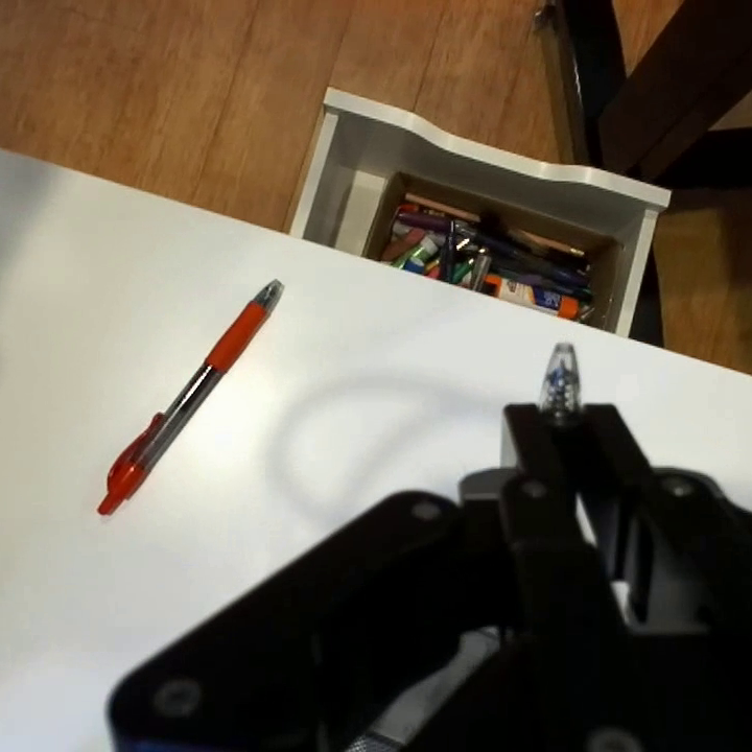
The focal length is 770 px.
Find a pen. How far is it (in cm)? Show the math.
Pixel: (144, 452)
Endpoints: (98, 511), (275, 280)
Span in pixels = sqrt((275 - 98)^2 + (511 - 280)^2) = 291 px
Actual span ≈ 14.0 cm
Depth = focal length * actual span / span in pixels = 770 * 14.0 / 291 = 37.0 cm
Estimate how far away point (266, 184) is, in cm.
111.6
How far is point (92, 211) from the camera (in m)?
0.387
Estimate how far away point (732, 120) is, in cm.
114.6
